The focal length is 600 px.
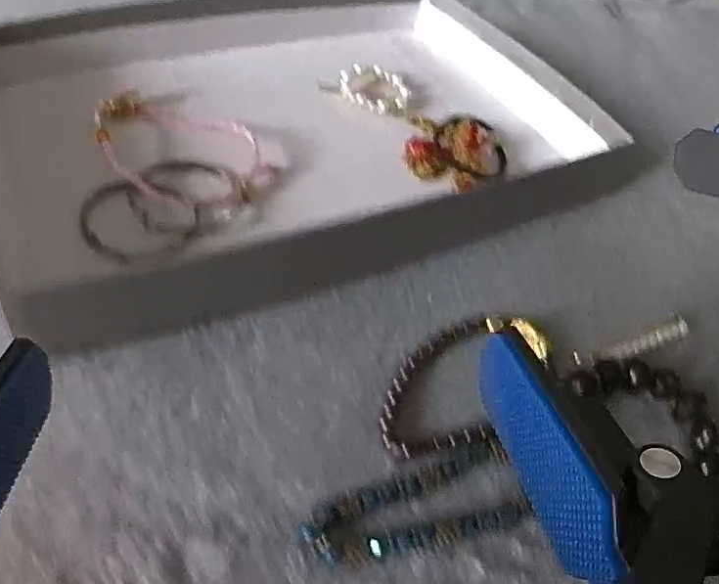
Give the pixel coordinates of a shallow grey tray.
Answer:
[267,284]

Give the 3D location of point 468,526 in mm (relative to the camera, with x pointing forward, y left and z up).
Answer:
(170, -34, -71)

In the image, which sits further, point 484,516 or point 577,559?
point 484,516

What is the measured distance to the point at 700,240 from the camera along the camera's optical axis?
295 millimetres

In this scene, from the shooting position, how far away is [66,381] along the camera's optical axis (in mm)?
174

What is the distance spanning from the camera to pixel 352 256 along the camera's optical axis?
0.21 metres

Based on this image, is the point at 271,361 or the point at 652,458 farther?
the point at 271,361

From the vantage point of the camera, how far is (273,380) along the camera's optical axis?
0.19 metres

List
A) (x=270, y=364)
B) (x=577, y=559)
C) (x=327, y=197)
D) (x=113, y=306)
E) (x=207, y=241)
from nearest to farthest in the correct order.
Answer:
(x=577, y=559) < (x=113, y=306) < (x=270, y=364) < (x=207, y=241) < (x=327, y=197)

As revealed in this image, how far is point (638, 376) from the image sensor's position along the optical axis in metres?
0.21

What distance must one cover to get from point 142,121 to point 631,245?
24.8cm

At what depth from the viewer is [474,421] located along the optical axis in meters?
0.20

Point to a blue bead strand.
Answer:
(415, 514)

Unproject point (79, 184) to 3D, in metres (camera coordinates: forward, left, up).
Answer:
(0.231, 0.117, 0.043)

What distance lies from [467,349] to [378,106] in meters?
0.16

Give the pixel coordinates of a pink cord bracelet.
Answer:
(190,138)

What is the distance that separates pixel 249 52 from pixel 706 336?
291 millimetres

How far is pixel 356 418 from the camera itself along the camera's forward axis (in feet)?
0.63

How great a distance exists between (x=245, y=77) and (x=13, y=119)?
0.418ft

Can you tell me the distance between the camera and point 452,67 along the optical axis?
14.28 inches
